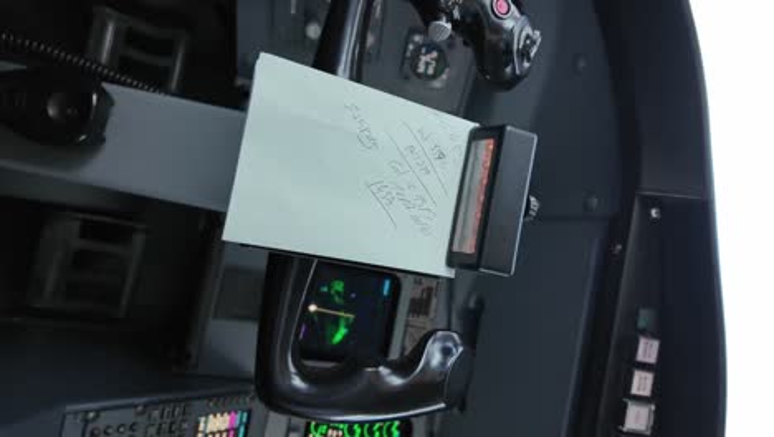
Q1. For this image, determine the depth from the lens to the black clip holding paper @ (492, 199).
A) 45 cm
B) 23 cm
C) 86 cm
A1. C

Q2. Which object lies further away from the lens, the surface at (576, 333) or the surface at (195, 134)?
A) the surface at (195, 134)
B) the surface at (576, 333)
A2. B

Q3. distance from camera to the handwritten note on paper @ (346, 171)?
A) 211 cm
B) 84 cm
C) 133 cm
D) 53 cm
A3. B

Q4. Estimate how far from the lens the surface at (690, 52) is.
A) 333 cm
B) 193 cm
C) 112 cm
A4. C

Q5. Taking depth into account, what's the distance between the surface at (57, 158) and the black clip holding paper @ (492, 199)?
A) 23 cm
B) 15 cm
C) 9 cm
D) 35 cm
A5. D

